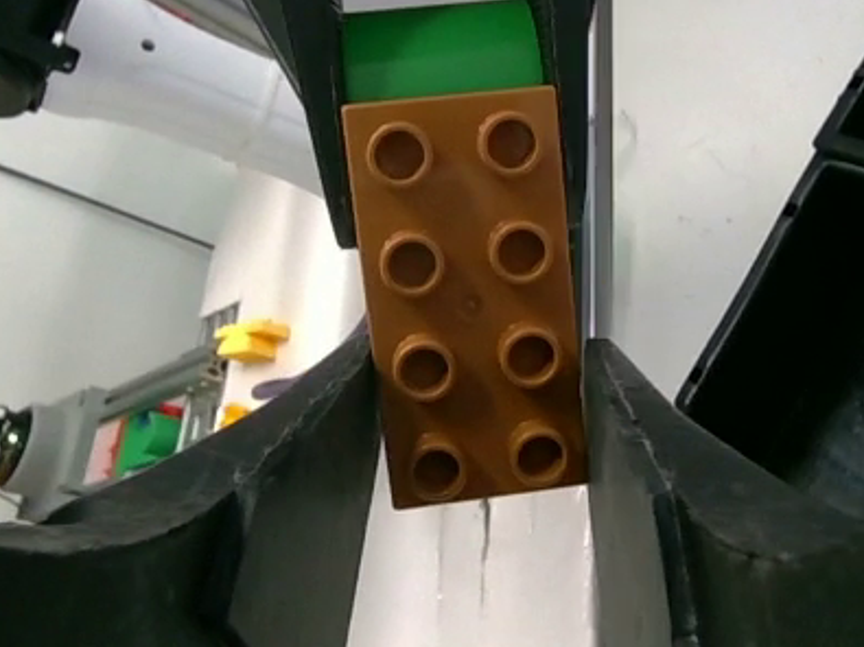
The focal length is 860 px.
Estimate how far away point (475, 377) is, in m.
0.13
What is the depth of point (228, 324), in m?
0.95
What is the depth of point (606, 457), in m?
0.09
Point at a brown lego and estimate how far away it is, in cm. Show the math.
Pixel: (456, 173)
Edges: (448, 97), (487, 496)
Apparent size = √((487 − 448)² + (496 − 97)²) = 401 px
Physical size ≈ 6.1 cm
Distance from the camera = focal length × physical size ÷ apparent size = 860 × 6.1 ÷ 401 = 13.1 cm
